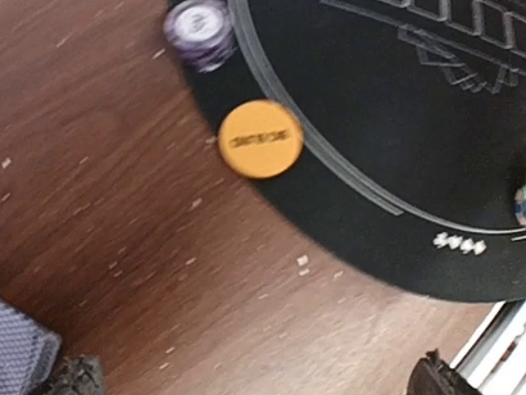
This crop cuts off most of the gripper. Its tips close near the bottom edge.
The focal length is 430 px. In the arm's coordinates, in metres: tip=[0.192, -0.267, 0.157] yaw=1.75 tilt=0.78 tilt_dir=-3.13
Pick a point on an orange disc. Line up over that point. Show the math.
Orange disc: pixel (261, 134)
Spot straight below the gripper: (217, 338)
Gap right in the picture: about 0.023 m
Gap up in the picture: about 0.121 m
Picture right, in the arm's axes = (cos(yaw), sin(yaw)) = (cos(1.75), sin(1.75)) = (-0.178, 0.984)
Picture up, in the arm's axes = (-sin(yaw), cos(yaw)) = (-0.984, -0.178)
Move = gap right * picture right + gap up * picture up = 0.023 * (-0.178, 0.984) + 0.121 * (-0.984, -0.178) = (-0.123, 0.001) m
Target = tip + move = (0.192, -0.267) + (-0.123, 0.001) = (0.069, -0.266) m
Length of the move = sqrt((-0.123)^2 + 0.001^2) = 0.123 m
Lined up before moving (within 0.02 m)? 0.123 >= 0.02, so no
